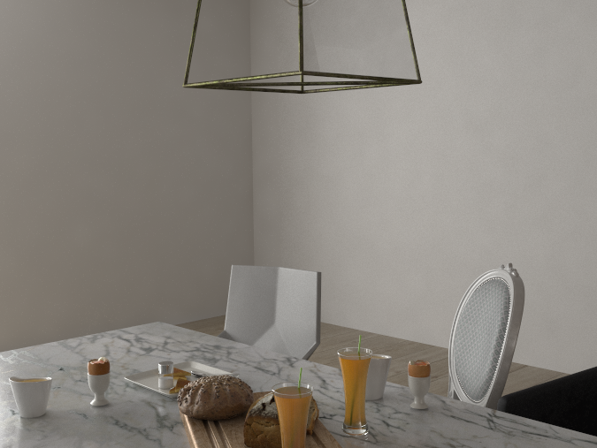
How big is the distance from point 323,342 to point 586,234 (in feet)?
5.37

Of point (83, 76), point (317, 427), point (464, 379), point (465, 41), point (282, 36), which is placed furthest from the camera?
point (282, 36)

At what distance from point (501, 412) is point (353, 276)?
3.28m

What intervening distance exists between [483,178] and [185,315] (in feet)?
7.21

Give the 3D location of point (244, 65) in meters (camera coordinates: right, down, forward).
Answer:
(-0.38, -1.12, 5.48)

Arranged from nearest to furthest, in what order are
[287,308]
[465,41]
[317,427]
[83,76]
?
[317,427]
[287,308]
[465,41]
[83,76]

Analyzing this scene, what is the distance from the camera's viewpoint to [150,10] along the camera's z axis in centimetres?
491

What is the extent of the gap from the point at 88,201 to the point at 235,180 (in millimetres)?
1161

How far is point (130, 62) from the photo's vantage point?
15.9ft

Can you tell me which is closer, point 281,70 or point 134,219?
point 134,219

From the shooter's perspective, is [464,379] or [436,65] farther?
[436,65]

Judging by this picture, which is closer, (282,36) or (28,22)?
(28,22)

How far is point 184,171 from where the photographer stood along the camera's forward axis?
518cm

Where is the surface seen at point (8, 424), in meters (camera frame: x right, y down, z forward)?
(-0.61, 0.42, 1.65)

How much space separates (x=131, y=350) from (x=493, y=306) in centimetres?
102

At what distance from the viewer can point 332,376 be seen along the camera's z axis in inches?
77.8

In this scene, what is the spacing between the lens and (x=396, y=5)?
4.51ft

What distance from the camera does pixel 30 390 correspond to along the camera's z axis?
1.67 meters

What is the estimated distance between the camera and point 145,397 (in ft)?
5.99

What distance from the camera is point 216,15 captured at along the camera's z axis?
5280 millimetres

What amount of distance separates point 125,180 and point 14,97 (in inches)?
33.7

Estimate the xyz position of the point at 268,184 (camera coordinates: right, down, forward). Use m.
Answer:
(-0.21, -0.28, 5.48)

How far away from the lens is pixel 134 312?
4.98m
